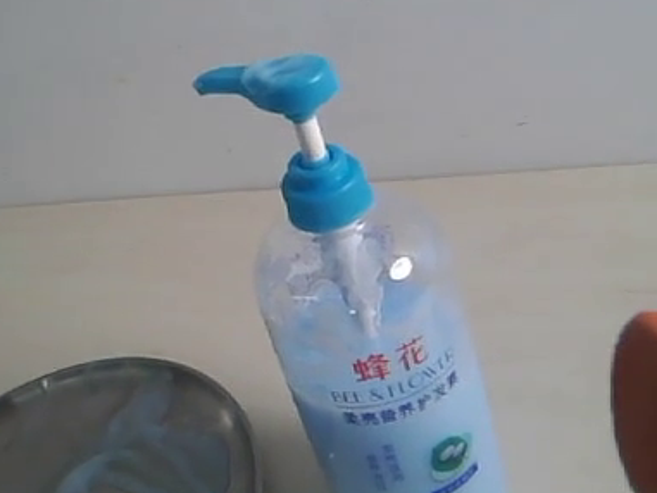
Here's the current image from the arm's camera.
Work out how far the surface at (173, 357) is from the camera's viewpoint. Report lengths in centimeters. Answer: 58.3 centimeters
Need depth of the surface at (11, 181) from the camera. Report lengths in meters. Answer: 0.788 meters
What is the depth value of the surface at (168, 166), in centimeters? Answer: 72.9 centimeters
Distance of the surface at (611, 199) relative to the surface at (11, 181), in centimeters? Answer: 52.9 centimeters
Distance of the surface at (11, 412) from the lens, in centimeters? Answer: 56.0 centimeters
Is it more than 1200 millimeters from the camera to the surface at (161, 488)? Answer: no
